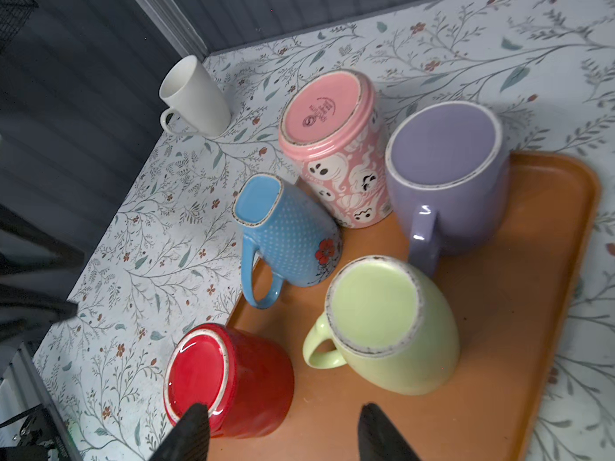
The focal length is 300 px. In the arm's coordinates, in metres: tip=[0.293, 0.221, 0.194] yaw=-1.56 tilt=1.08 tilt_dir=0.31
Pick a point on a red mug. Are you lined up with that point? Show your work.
Red mug: pixel (230, 371)
Where the gripper would land if lowered straight down: (395, 428)
Gap right in the image: about -0.100 m
Gap up in the image: about 0.037 m
Image right, in the arm's axes = (cos(yaw), sin(yaw)) = (cos(-1.56), sin(-1.56)) = (0.011, -1.000)
Image up, in the arm's axes = (-sin(yaw), cos(yaw)) = (1.000, 0.011)
Move = gap right * image right + gap up * image up = -0.100 * (0.011, -1.000) + 0.037 * (1.000, 0.011) = (0.036, 0.100) m
Goal = tip + move = (0.293, 0.221) + (0.036, 0.100) = (0.329, 0.321) m
Length of the move = sqrt(0.036^2 + 0.100^2) = 0.106 m
Lined up (within 0.02 m)? 0.106 >= 0.02, so no
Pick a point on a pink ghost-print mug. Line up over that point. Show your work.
Pink ghost-print mug: pixel (333, 132)
Where the gripper would land if lowered straight down: (395, 428)
Gap right in the image: about 0.014 m (measured parallel to the ground, though from here the point appears left of the landing spot)
Gap up in the image: about 0.179 m
Image right, in the arm's axes = (cos(yaw), sin(yaw)) = (cos(-1.56), sin(-1.56)) = (0.011, -1.000)
Image up, in the arm's axes = (-sin(yaw), cos(yaw)) = (1.000, 0.011)
Move = gap right * image right + gap up * image up = 0.014 * (0.011, -1.000) + 0.179 * (1.000, 0.011) = (0.179, -0.012) m
Goal = tip + move = (0.293, 0.221) + (0.179, -0.012) = (0.472, 0.209) m
Length of the move = sqrt(0.179^2 + (-0.012)^2) = 0.179 m
Lined up already (within 0.02 m)? 0.179 >= 0.02, so no
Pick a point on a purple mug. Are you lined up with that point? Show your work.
Purple mug: pixel (447, 152)
Where the gripper would land if lowered straight down: (395, 428)
Gap right in the image: about 0.083 m
Gap up in the image: about 0.153 m
Image right, in the arm's axes = (cos(yaw), sin(yaw)) = (cos(-1.56), sin(-1.56)) = (0.011, -1.000)
Image up, in the arm's axes = (-sin(yaw), cos(yaw)) = (1.000, 0.011)
Move = gap right * image right + gap up * image up = 0.083 * (0.011, -1.000) + 0.153 * (1.000, 0.011) = (0.154, -0.081) m
Goal = tip + move = (0.293, 0.221) + (0.154, -0.081) = (0.447, 0.140) m
Length of the move = sqrt(0.154^2 + (-0.081)^2) = 0.174 m
Lined up (within 0.02 m)? 0.174 >= 0.02, so no
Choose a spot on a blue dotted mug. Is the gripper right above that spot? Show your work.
Blue dotted mug: pixel (292, 233)
Where the gripper would land if lowered straight down: (395, 428)
Gap right in the image: about -0.045 m
Gap up in the image: about 0.138 m
Image right, in the arm's axes = (cos(yaw), sin(yaw)) = (cos(-1.56), sin(-1.56)) = (0.011, -1.000)
Image up, in the arm's axes = (-sin(yaw), cos(yaw)) = (1.000, 0.011)
Move = gap right * image right + gap up * image up = -0.045 * (0.011, -1.000) + 0.138 * (1.000, 0.011) = (0.138, 0.047) m
Goal = tip + move = (0.293, 0.221) + (0.138, 0.047) = (0.431, 0.268) m
Length of the move = sqrt(0.138^2 + 0.047^2) = 0.146 m
Lined up (within 0.02 m)? 0.146 >= 0.02, so no
